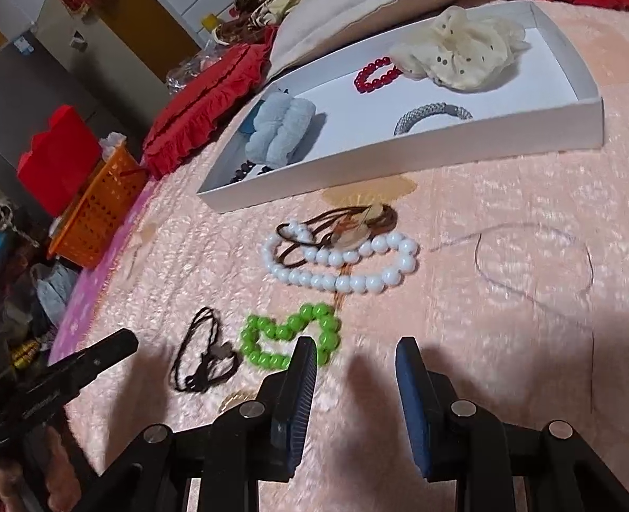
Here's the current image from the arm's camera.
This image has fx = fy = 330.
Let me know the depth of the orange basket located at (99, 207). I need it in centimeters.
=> About 61.1 centimeters from the camera.
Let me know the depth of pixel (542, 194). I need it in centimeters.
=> About 13.4 centimeters from the camera.
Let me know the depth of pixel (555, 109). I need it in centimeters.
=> About 11.8 centimeters from the camera.
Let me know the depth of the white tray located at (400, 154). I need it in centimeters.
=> About 18.7 centimeters from the camera.
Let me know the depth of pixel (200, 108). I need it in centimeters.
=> About 47.2 centimeters from the camera.
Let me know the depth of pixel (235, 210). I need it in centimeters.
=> About 31.0 centimeters from the camera.
